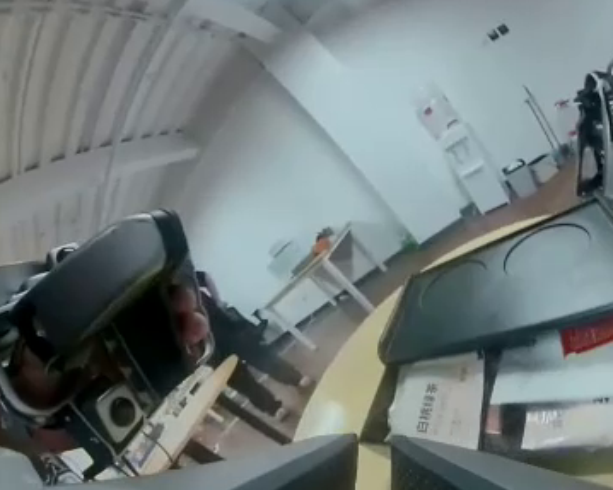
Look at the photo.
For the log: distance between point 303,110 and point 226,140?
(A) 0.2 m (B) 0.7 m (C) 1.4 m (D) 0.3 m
(C) 1.4 m
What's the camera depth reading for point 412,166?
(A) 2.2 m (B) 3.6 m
(B) 3.6 m
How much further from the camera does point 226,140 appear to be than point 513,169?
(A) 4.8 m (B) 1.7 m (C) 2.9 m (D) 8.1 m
(B) 1.7 m
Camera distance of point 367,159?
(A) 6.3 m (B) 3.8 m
(B) 3.8 m
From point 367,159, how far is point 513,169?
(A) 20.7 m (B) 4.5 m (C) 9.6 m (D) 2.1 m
(D) 2.1 m
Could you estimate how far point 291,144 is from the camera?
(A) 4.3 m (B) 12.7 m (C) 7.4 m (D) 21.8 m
(A) 4.3 m
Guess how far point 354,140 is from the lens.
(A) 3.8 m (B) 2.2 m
(A) 3.8 m
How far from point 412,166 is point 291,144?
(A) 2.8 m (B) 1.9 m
(B) 1.9 m
